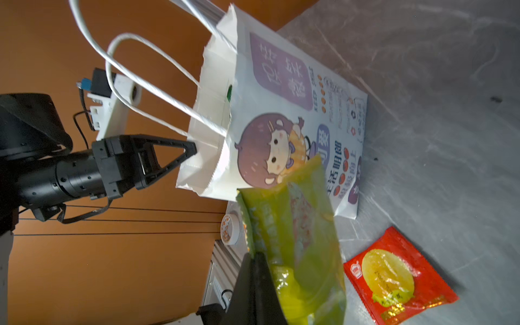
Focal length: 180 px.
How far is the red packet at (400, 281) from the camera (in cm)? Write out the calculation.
True size ~ 10.5 cm
Endpoints: (367, 308), (426, 261)
Size in the image = sqrt((426 - 367)**2 + (308 - 261)**2) = 75 px
Depth = focal length * true size / size in the image = 180 * 10.5 / 75 = 25.2 cm
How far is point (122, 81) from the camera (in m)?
0.228
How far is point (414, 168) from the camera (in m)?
0.255
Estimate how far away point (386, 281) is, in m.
0.245
